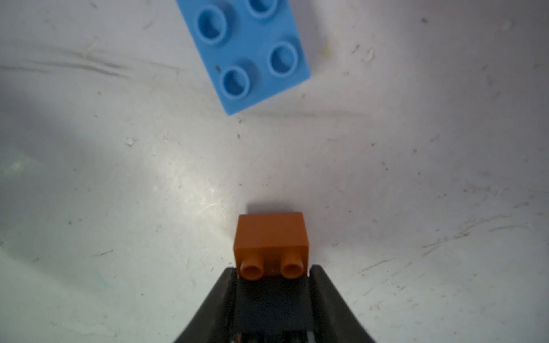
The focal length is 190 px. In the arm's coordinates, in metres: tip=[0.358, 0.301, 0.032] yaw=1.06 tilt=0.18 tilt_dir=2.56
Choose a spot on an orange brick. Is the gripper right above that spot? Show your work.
Orange brick: at (272, 234)
Spot straight below the gripper: (272, 254)
Offset right in the image: about 0.000 m
Offset up in the image: about 0.026 m
Image right, in the arm's axes = (cos(yaw), sin(yaw)) = (cos(1.06), sin(1.06)) = (0.489, 0.872)
Image up, in the arm's axes = (-sin(yaw), cos(yaw)) = (-0.872, 0.489)
Move = offset right * image right + offset up * image up = 0.000 * (0.489, 0.872) + 0.026 * (-0.872, 0.489) = (-0.023, 0.013) m
New position = tip + move = (0.358, 0.301) + (-0.023, 0.013) = (0.335, 0.314) m
Distance to move = sqrt((-0.023)^2 + 0.013^2) = 0.026 m
Lined up (within 0.02 m)? 0.026 >= 0.02, so no
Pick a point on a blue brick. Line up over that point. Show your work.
Blue brick: at (252, 53)
Spot straight below the gripper: (272, 254)
Offset right in the image: about -0.006 m
Offset up in the image: about 0.091 m
Image right, in the arm's axes = (cos(yaw), sin(yaw)) = (cos(1.06), sin(1.06)) = (0.489, 0.872)
Image up, in the arm's axes = (-sin(yaw), cos(yaw)) = (-0.872, 0.489)
Move = offset right * image right + offset up * image up = -0.006 * (0.489, 0.872) + 0.091 * (-0.872, 0.489) = (-0.082, 0.039) m
New position = tip + move = (0.358, 0.301) + (-0.082, 0.039) = (0.276, 0.340) m
Distance to move = sqrt((-0.082)^2 + 0.039^2) = 0.091 m
Lined up before moving (within 0.02 m)? 0.091 >= 0.02, so no
